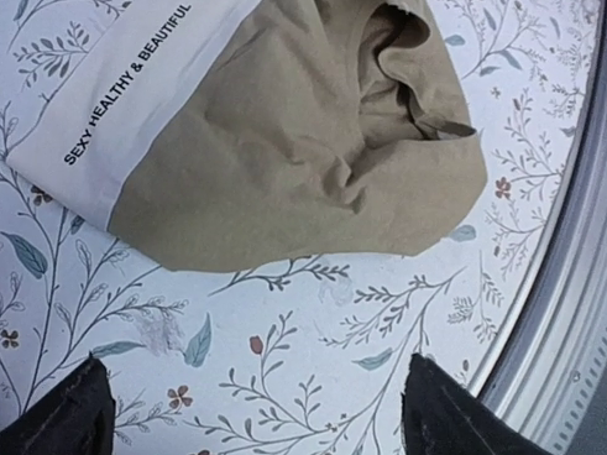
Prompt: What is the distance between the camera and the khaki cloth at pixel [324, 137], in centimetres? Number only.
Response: 25.0

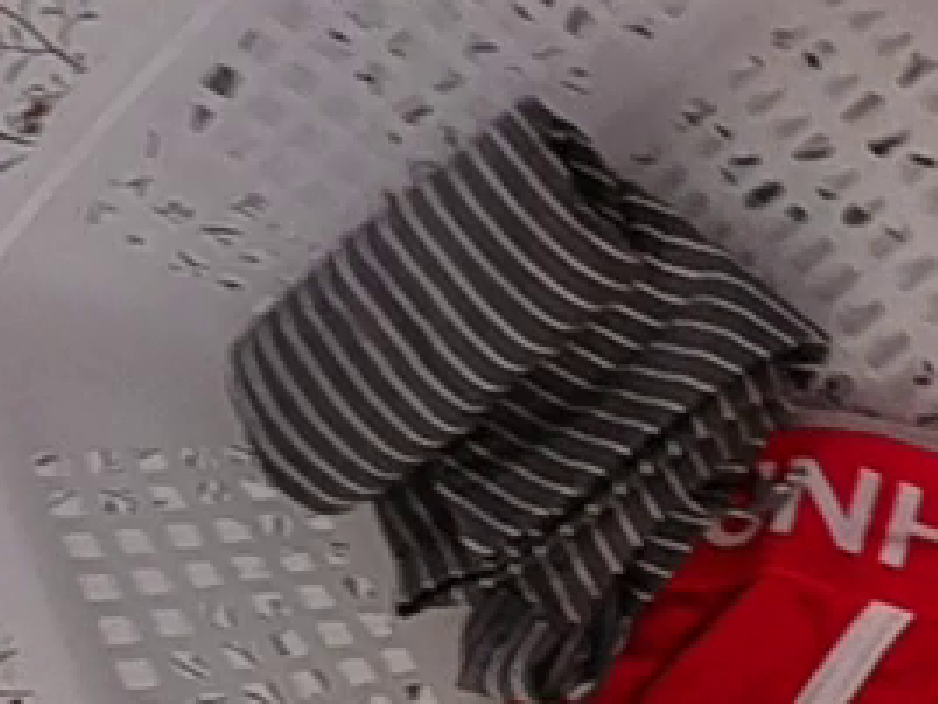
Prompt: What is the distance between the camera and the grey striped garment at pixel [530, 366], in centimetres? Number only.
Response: 25.2

